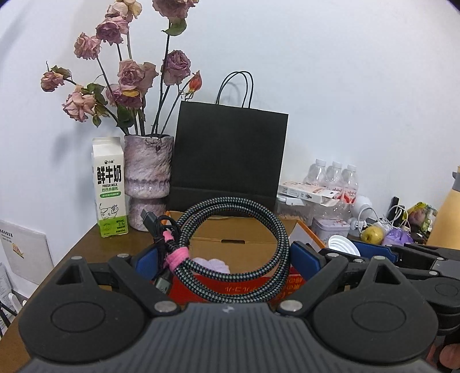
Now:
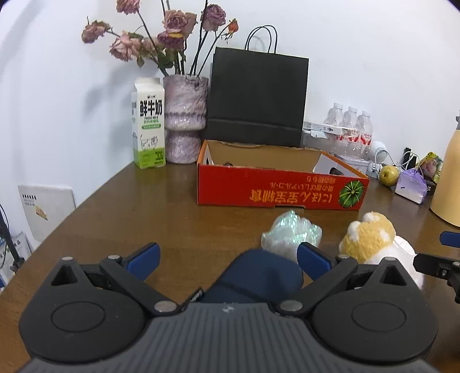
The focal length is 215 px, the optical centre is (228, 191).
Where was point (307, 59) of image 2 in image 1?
[286, 115]
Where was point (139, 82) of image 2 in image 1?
[97, 143]
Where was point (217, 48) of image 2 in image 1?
[183, 102]
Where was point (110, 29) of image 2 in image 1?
[69, 77]
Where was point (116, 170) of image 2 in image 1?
[85, 224]
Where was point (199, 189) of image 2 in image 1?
hidden
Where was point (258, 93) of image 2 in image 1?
[227, 158]
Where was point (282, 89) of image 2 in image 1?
[255, 152]
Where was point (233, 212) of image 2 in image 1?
hidden
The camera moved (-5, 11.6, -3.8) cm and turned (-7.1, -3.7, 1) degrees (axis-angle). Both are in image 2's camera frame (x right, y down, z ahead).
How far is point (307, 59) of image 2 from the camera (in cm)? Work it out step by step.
In image 1: (286, 115)
Lens distortion: too large to triangulate
Estimated depth ≈ 45.7 cm
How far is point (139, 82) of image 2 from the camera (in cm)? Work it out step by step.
In image 1: (97, 143)
Lens distortion: too large to triangulate
Estimated depth ≈ 45.1 cm
